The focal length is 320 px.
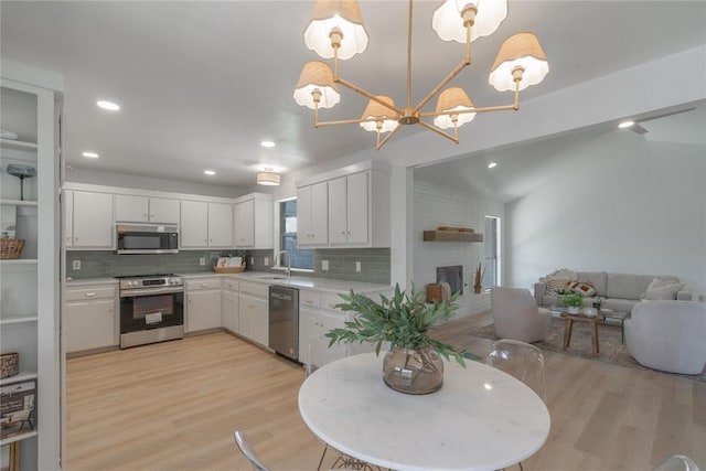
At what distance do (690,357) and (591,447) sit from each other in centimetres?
224

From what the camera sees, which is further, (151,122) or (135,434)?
(151,122)

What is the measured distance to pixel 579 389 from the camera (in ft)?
9.75

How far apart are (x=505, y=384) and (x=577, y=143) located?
5631 millimetres

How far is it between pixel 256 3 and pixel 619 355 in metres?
5.18

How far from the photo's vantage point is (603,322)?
5.55 m

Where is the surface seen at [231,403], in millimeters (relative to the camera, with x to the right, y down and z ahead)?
(-1050, 1444, 2721)

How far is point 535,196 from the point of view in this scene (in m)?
7.62

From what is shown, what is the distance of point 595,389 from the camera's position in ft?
9.75

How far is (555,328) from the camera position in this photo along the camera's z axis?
5309 mm

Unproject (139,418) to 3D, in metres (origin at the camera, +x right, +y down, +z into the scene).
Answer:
(-1.67, 1.43, 2.46)

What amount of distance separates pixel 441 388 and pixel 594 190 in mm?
7441

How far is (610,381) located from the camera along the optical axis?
10.4ft

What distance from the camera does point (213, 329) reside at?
16.3 ft

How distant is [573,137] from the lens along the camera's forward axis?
495 cm

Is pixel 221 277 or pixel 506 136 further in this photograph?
pixel 221 277

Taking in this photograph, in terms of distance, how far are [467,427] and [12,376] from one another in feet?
7.36

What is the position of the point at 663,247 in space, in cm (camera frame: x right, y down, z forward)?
(578, 23, 588)

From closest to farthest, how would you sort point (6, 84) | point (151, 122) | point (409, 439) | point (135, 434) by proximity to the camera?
point (409, 439) < point (6, 84) < point (135, 434) < point (151, 122)

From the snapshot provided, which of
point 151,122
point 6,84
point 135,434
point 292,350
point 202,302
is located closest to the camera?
point 6,84

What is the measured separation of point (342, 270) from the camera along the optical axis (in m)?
4.14

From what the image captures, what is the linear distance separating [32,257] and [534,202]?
28.2 ft

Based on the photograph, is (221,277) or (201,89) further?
(221,277)
